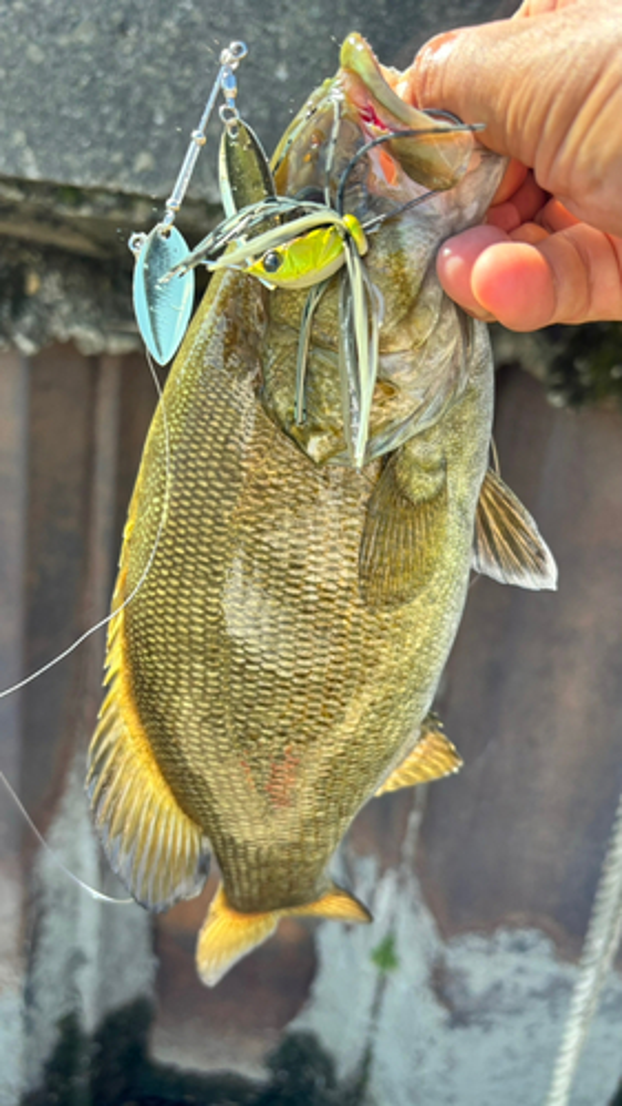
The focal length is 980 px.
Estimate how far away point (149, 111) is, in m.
0.51
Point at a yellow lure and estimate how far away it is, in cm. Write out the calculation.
Pixel: (311, 255)
Opposite edges: (257, 277), (364, 231)
Span in the image = √((364 - 257)² + (277 - 231)²) = 116 px
True span ≈ 4.2 cm
Distance = focal length · true span / span in the image = 980 · 4.2 / 116 = 35.5 cm
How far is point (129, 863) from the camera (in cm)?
50.2
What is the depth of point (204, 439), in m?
0.43
